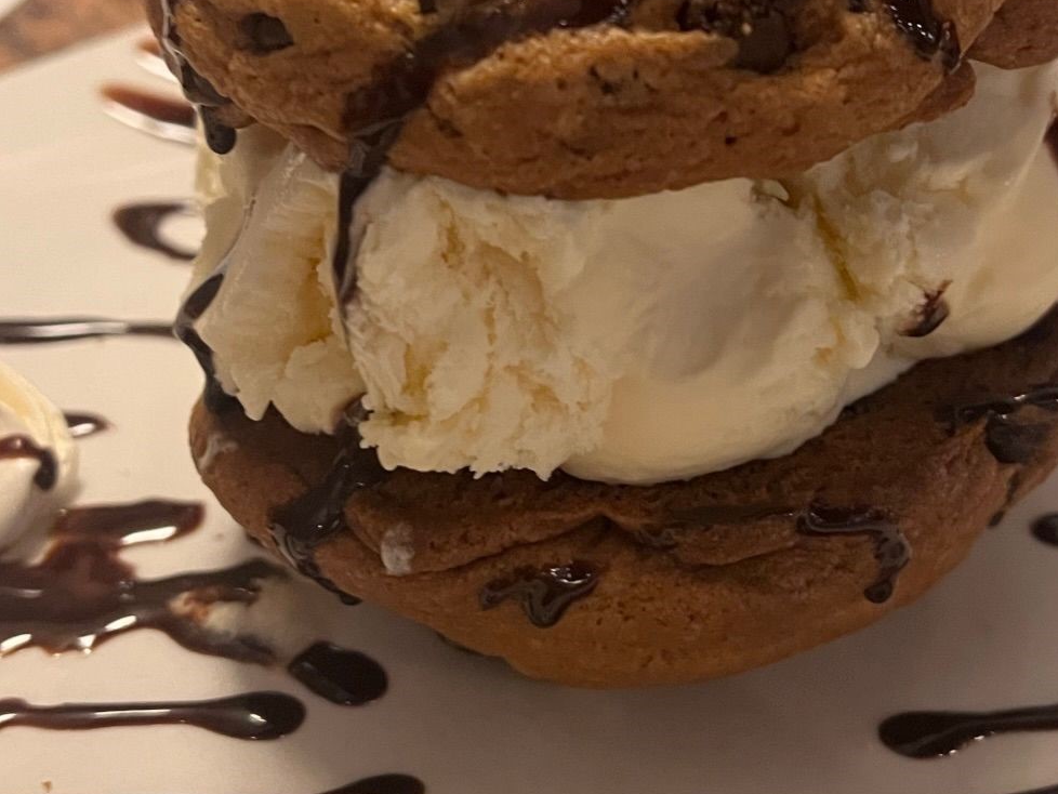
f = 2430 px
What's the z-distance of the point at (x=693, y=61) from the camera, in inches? The camera is 9.2 in from the point at (x=693, y=61).
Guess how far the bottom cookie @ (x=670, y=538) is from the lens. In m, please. Close to 0.255 m.
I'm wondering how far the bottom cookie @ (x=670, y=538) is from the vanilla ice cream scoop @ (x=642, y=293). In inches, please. roughly 1.1 in
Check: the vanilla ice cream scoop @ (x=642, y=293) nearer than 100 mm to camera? No.
